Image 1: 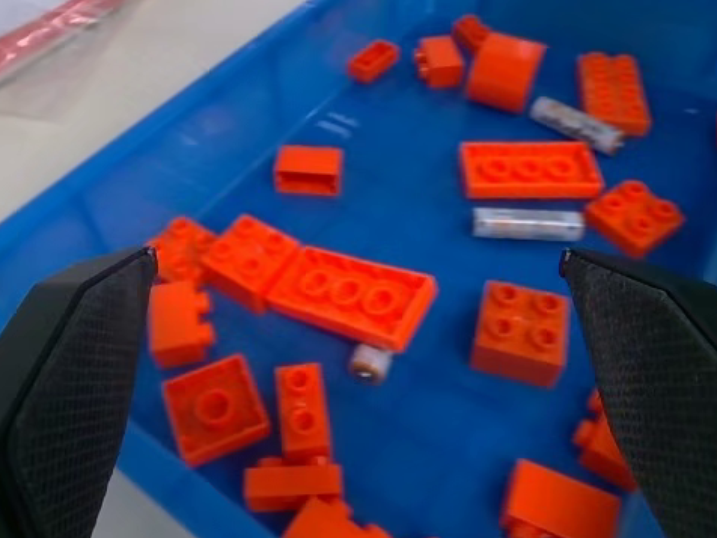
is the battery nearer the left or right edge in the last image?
right
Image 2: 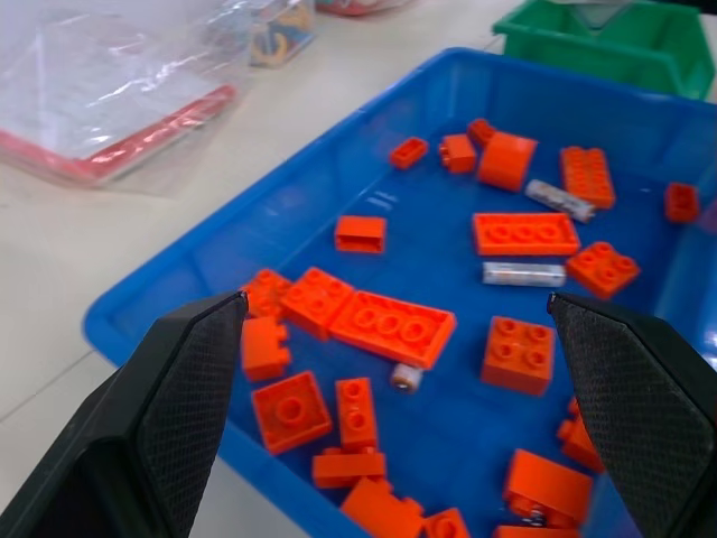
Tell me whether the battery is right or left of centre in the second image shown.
right
